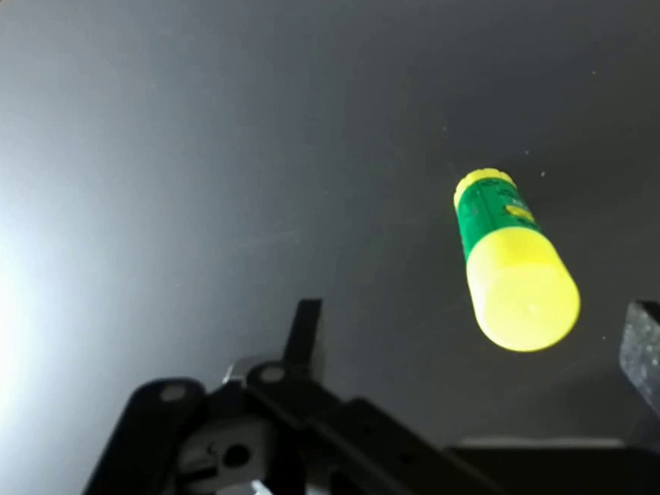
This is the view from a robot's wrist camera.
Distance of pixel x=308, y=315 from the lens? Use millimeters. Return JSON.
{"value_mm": 144}
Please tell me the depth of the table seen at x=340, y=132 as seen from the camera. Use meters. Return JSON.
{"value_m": 0.262}
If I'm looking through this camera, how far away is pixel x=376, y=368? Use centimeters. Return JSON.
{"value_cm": 30.8}
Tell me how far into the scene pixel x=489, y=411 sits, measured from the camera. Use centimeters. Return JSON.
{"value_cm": 30.9}
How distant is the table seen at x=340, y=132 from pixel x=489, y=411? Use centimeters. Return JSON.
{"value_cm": 17.7}
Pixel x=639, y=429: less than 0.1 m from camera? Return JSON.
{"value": false}
